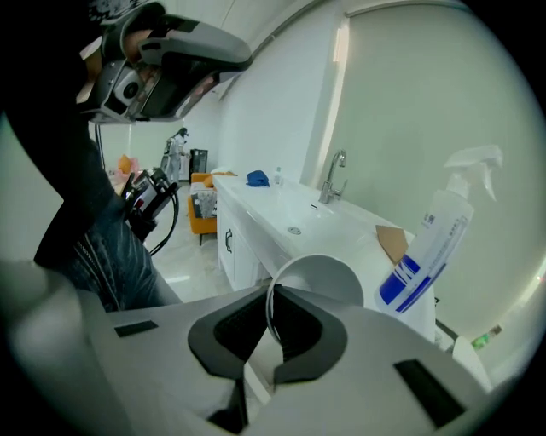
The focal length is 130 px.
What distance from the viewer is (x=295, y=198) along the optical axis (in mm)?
669

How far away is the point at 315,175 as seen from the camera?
2.868ft

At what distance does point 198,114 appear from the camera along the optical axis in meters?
2.719

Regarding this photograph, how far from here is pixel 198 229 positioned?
1.173 meters

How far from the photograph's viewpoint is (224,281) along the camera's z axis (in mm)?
954

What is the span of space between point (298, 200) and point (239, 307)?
63.3 cm

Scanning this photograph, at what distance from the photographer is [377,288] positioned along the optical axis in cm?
17.3

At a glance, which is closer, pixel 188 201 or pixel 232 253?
pixel 232 253

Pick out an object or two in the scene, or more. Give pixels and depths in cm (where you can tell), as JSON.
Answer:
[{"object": "cup", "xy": [324, 277], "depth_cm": 11.9}, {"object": "sink", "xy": [290, 219]}]

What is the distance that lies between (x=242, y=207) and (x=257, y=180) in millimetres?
464

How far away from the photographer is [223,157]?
246.6 cm

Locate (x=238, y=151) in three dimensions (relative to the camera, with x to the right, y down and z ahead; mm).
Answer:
(-508, -1073, 1719)

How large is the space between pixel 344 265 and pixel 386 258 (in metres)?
0.294

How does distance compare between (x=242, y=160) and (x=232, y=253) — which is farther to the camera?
(x=242, y=160)

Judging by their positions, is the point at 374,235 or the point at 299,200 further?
the point at 299,200

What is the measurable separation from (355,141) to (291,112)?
1.743ft

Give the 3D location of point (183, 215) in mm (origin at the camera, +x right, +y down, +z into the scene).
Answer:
(-1335, -107, 1693)

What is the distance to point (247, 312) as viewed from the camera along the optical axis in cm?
7.1
